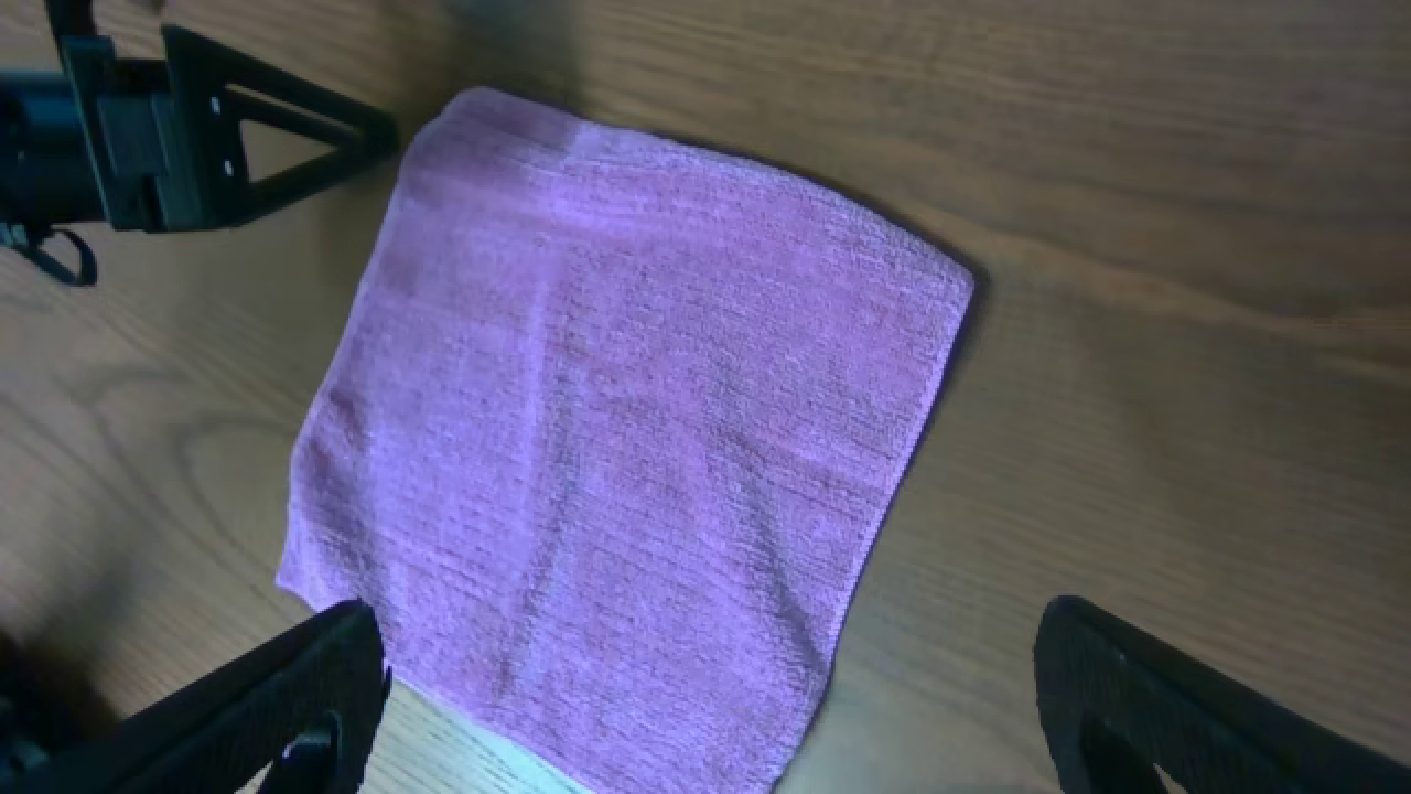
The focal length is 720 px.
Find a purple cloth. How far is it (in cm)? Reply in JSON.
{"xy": [625, 398], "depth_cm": 33.2}
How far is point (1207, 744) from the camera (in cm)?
6.4
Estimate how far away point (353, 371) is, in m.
0.387
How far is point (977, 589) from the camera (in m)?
0.276
